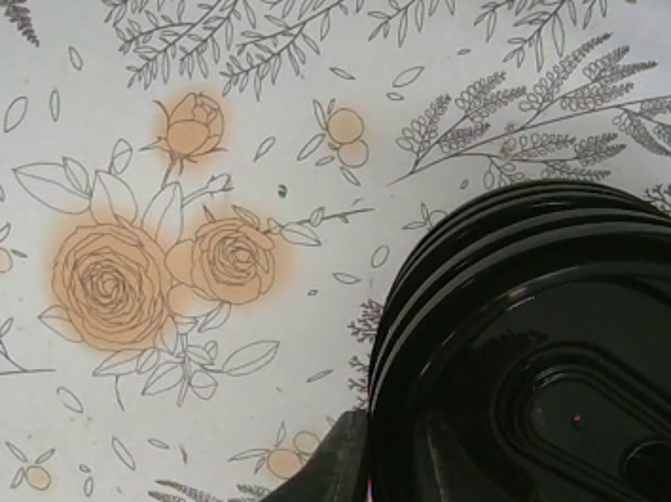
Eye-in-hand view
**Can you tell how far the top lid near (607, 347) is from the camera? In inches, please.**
Roughly 5.6 inches

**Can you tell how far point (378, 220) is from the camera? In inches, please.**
Roughly 8.5 inches

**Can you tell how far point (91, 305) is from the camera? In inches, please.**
Roughly 9.5 inches

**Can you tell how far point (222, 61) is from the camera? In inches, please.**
Roughly 8.6 inches

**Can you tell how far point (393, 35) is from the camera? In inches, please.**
Roughly 8.1 inches

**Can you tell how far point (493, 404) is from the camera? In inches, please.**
Roughly 5.8 inches

